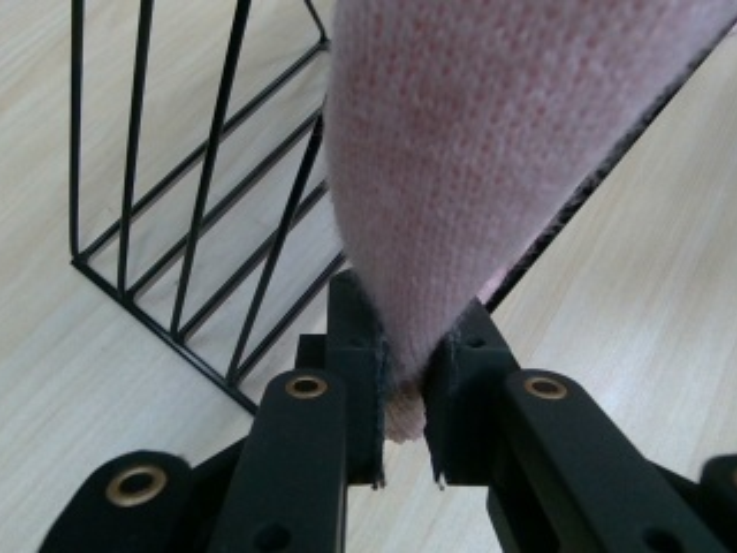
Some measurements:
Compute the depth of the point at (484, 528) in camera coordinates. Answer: It's about 8 in away.
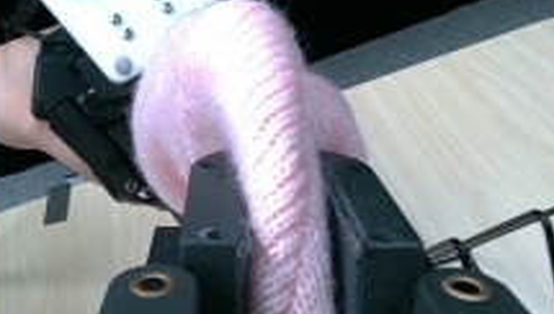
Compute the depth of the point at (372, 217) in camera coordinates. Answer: It's about 3 in away.
